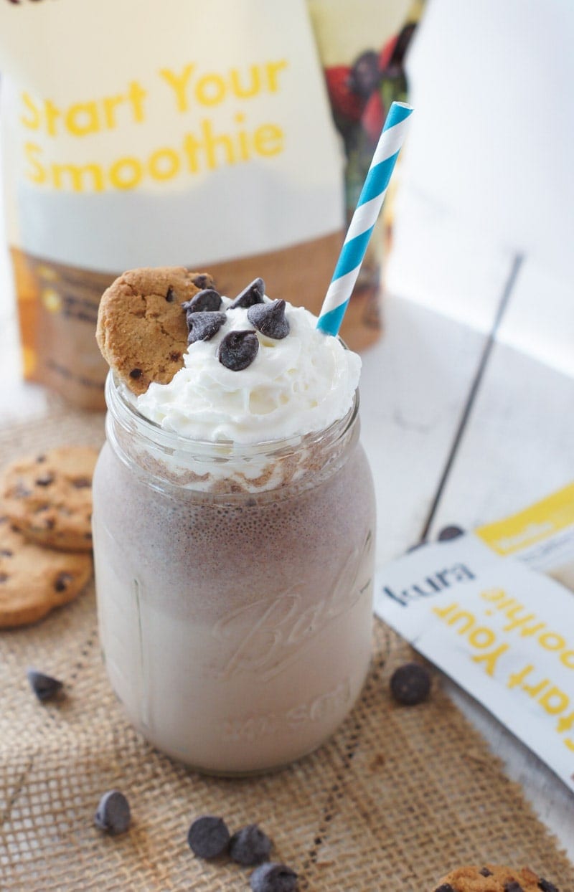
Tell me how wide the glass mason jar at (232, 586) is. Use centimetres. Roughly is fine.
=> Somewhere near 8 centimetres.
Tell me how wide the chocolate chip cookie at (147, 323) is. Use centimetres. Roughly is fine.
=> Somewhere near 4 centimetres.
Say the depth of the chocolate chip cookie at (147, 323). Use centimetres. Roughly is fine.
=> I'd estimate 46 centimetres.
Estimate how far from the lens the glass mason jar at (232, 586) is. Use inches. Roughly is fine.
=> Estimated at 19 inches.
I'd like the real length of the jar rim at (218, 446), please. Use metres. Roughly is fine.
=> I make the jar rim at (218, 446) about 0.07 metres.
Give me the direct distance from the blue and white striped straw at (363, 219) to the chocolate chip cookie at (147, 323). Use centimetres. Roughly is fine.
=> About 7 centimetres.
